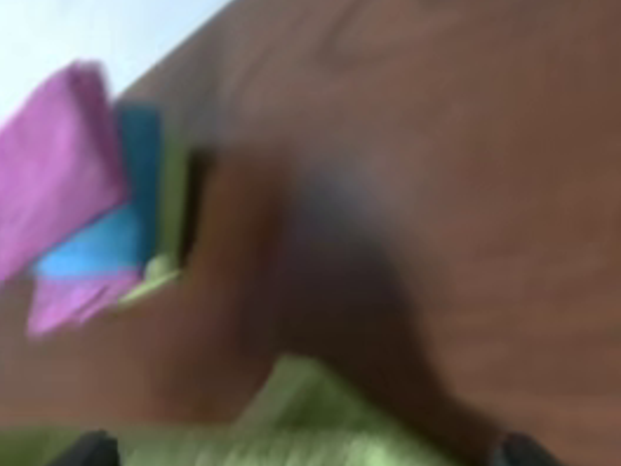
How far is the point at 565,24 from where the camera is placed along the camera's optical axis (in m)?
0.316

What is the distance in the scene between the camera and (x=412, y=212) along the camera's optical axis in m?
0.367

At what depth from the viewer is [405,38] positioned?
0.404 meters

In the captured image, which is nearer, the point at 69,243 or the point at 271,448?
the point at 271,448

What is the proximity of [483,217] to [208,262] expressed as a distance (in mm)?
249

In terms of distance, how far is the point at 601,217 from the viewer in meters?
0.281

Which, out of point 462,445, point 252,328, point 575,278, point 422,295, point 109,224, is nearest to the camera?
point 575,278

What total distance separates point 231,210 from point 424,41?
190mm

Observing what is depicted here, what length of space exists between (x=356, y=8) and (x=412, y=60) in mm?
75

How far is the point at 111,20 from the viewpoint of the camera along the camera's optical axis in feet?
2.372

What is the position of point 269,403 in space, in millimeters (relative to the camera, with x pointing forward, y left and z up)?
(414, 22, -92)

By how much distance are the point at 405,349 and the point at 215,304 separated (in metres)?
0.189

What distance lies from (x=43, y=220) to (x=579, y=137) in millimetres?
383

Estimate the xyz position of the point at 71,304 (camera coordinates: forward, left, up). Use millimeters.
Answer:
(601, 189, -56)

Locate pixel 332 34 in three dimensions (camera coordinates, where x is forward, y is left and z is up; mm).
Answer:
(467, -14, 123)

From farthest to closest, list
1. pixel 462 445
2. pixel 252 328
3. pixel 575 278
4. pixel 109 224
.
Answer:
1. pixel 109 224
2. pixel 252 328
3. pixel 462 445
4. pixel 575 278

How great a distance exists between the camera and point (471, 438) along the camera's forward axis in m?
0.306

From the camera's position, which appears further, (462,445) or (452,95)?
(452,95)

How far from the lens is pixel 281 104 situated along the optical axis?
1.635ft

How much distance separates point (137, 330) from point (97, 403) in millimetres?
81

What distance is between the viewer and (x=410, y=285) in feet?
1.169

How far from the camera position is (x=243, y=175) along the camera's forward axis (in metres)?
0.517

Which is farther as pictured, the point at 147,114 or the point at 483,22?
the point at 147,114
